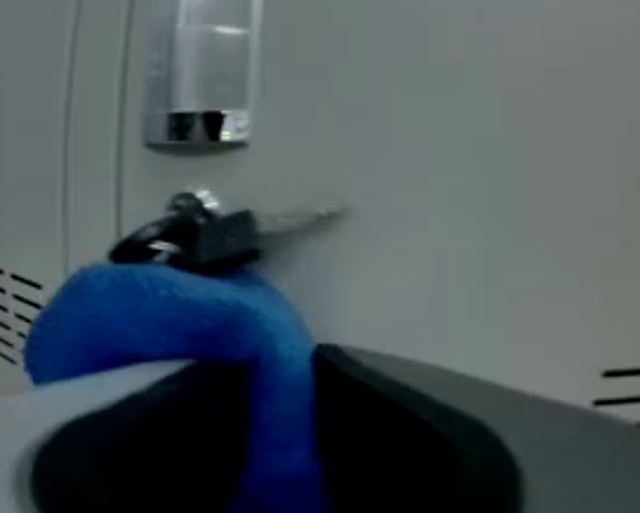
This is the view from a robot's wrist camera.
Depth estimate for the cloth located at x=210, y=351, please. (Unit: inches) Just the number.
3.7

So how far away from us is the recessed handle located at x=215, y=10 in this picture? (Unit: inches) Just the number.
3.8

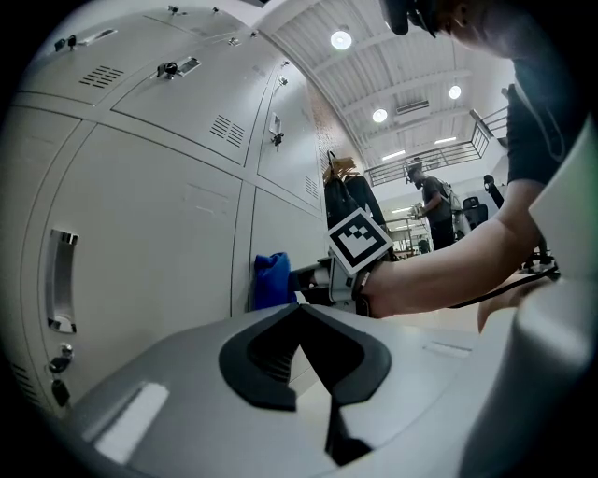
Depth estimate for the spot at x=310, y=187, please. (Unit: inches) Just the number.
17.3

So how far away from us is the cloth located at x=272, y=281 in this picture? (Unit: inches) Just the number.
7.7

